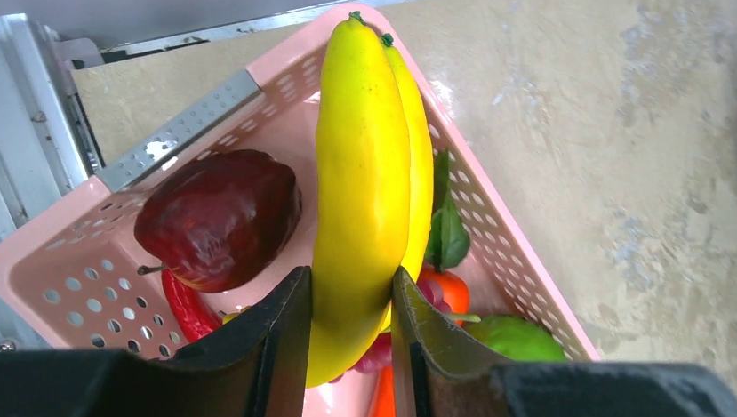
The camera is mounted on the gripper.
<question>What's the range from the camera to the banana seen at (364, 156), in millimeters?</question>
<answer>About 115mm.</answer>
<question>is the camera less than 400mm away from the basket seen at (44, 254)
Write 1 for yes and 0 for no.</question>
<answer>1</answer>
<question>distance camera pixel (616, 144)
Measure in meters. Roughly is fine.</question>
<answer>0.30m or so.</answer>
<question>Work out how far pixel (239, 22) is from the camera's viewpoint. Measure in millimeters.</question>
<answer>About 265mm from the camera.</answer>
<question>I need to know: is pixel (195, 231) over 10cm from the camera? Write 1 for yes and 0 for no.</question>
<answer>1</answer>
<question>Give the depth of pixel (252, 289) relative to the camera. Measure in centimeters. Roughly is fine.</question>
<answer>I'd say 27cm.</answer>
